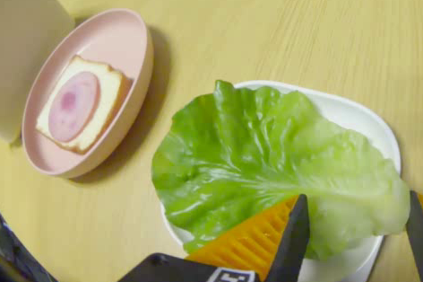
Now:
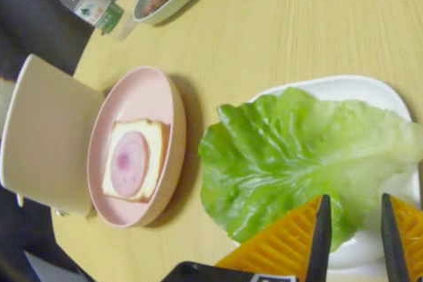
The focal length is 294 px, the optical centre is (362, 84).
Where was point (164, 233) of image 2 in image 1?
[87, 191]
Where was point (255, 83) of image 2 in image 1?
[237, 67]
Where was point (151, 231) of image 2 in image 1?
[74, 185]
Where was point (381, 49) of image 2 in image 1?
[376, 78]
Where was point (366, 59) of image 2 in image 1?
[358, 83]
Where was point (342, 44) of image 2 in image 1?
[339, 59]
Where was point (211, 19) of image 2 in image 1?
out of view
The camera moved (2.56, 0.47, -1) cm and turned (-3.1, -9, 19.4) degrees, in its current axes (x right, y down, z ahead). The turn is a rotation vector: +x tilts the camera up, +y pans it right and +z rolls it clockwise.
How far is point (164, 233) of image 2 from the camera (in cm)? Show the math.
Same point in image 1: (87, 191)
Lens distortion: too large to triangulate
Depth by eye ≈ 20.5 cm
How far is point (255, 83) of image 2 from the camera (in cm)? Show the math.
Same point in image 1: (237, 67)
Lens distortion: too large to triangulate
Depth by eye ≈ 25.6 cm
